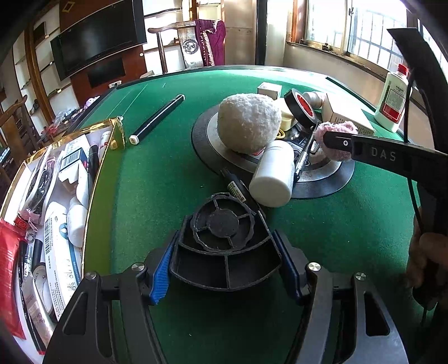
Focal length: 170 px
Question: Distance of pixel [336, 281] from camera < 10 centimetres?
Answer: yep

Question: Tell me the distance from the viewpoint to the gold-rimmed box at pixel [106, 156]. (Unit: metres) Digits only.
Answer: 0.136

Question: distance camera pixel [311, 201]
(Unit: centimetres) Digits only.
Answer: 14.7

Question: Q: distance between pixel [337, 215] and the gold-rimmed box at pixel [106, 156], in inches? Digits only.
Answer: 9.0

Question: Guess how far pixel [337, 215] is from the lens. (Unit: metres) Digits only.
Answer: 0.136

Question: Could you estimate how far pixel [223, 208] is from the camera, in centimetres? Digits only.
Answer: 11.6

